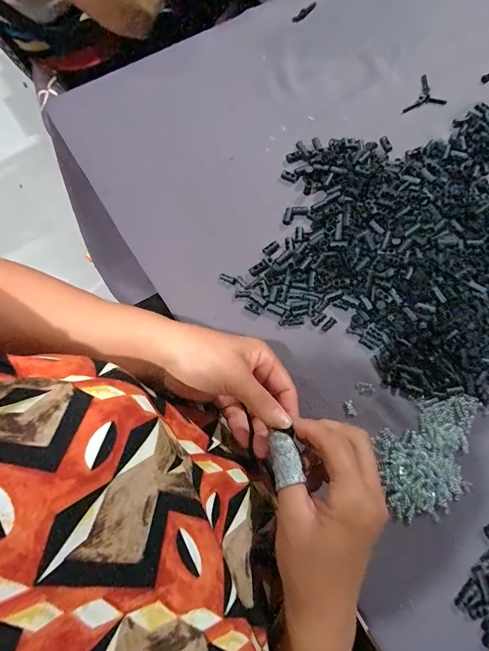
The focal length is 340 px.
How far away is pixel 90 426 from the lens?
19.5 centimetres

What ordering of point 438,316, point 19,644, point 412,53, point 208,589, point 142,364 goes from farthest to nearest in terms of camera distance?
point 412,53 > point 438,316 > point 142,364 > point 208,589 > point 19,644

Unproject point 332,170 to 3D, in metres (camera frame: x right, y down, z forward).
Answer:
(0.103, -0.181, 0.400)

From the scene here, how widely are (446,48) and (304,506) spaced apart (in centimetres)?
61.8

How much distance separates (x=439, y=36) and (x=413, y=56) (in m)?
0.064

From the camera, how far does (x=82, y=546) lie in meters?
0.171

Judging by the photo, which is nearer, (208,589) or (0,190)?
(208,589)

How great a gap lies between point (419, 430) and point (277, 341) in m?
0.163

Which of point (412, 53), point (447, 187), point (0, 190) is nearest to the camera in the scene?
point (447, 187)

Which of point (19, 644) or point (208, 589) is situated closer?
point (19, 644)

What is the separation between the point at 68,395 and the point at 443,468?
33.0 centimetres

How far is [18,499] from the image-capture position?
0.162 meters

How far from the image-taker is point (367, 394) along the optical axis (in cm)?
34.5

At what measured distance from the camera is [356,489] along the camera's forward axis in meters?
0.221

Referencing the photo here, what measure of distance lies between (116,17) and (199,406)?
0.582 meters

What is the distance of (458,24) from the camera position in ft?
1.624

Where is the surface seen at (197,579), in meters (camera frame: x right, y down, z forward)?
(-0.027, 0.146, 0.197)

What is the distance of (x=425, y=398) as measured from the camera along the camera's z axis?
34.4cm

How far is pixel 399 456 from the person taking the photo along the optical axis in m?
0.328

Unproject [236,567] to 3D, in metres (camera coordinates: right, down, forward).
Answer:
(-0.006, 0.170, 0.240)

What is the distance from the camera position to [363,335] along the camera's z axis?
1.174 ft

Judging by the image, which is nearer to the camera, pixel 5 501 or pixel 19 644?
pixel 19 644

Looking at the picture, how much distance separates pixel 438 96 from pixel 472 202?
0.575 ft
